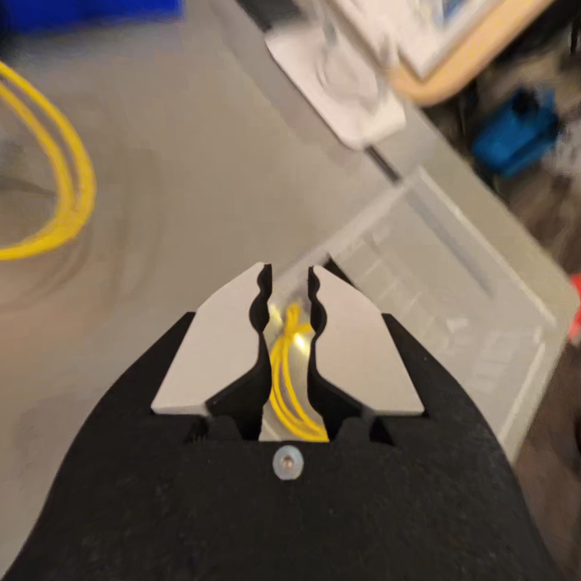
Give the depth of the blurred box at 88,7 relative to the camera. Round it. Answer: approx. 0.31 m
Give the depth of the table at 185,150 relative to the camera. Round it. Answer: approx. 0.31 m
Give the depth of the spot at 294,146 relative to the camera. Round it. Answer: approx. 0.36 m
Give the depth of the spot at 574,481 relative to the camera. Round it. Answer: approx. 1.15 m
